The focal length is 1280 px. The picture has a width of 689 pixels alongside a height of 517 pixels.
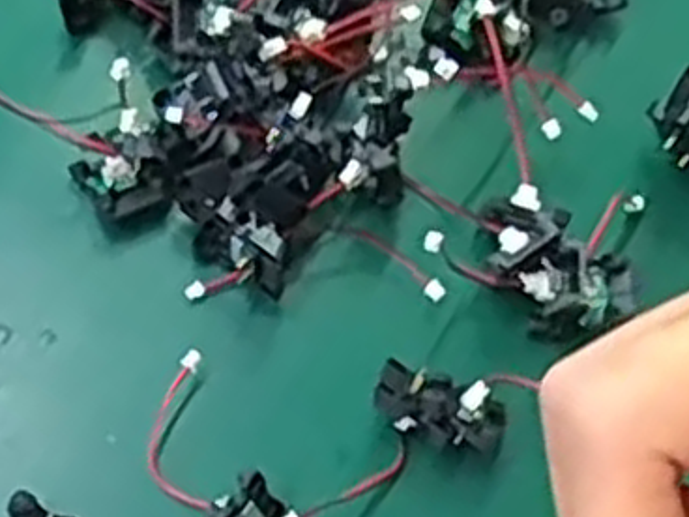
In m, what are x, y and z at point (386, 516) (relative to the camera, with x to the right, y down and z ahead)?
(0.011, 0.067, 0.330)

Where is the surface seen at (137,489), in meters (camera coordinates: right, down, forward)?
(-0.053, 0.059, 0.323)

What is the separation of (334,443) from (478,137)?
0.105 m

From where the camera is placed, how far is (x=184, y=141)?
1.174 feet

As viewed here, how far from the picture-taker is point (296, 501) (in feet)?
1.085

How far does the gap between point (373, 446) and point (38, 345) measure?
93mm

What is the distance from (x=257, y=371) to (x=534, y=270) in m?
0.079

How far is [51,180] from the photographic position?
35.8 cm

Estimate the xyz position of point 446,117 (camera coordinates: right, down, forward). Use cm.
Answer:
(3.0, -4.2, 39.0)

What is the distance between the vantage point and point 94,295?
34.3 centimetres

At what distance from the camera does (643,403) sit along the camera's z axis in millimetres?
179

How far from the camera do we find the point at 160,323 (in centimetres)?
34.3

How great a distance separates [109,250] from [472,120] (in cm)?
11.5

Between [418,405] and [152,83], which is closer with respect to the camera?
[418,405]

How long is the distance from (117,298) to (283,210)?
5.1 centimetres

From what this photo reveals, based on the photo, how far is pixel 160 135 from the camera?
14.02 inches

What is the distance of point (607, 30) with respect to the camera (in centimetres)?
40.6

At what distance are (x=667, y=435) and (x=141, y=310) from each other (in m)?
0.192

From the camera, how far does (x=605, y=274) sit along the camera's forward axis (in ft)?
1.155
